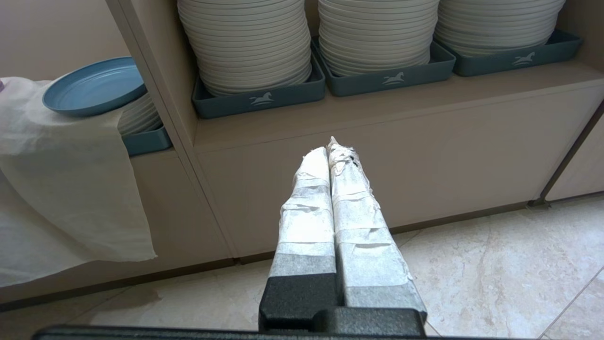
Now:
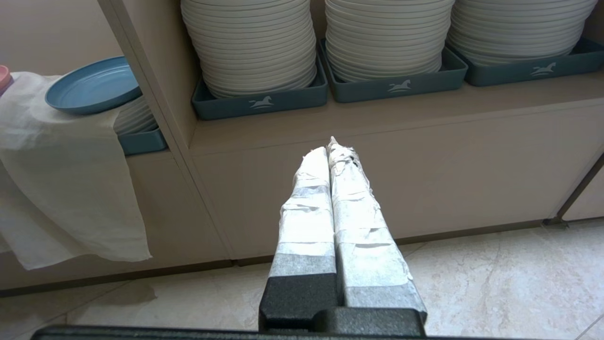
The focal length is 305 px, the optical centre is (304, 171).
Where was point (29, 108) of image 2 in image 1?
[26, 112]
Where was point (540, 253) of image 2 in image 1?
[527, 232]
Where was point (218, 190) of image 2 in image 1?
[221, 187]
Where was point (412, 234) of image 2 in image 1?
[407, 222]
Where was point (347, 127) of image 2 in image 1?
[345, 120]
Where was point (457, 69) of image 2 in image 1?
[445, 60]
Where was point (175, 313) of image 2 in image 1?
[180, 315]
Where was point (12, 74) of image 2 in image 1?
[2, 80]
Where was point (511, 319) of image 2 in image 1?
[506, 295]
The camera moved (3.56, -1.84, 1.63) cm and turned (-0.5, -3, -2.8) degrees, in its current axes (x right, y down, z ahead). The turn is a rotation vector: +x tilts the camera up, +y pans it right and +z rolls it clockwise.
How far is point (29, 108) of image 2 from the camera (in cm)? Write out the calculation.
In image 1: (26, 112)
Lens distortion: small
Without the rotation = (26, 112) rotated by (0.5, 3, 2.8) degrees = (57, 99)
Disparity in x = 57 - 29 = 28 px
Pixels from centre = 57 - 304 = -247 px
Depth = (focal length · move right - pixels from centre · move ahead) / disparity = (305 · 3.56 - (-247) · 1.63) / 28 = (1085.8 - (-402.61)) / 28 = 1488.41 / 28 = 53.2 cm
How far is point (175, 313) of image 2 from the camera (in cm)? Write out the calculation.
In image 1: (180, 315)
Lens distortion: small
Without the rotation = (180, 315) rotated by (0.5, 3, 2.8) degrees = (192, 303)
Disparity in x = 192 - 175 = 17 px
Pixels from centre = 192 - 304 = -112 px
Depth = (focal length · move right - pixels from centre · move ahead) / disparity = (305 · 3.56 - (-112) · 1.63) / 17 = (1085.8 - (-182.56)) / 17 = 1268.36 / 17 = 74.6 cm
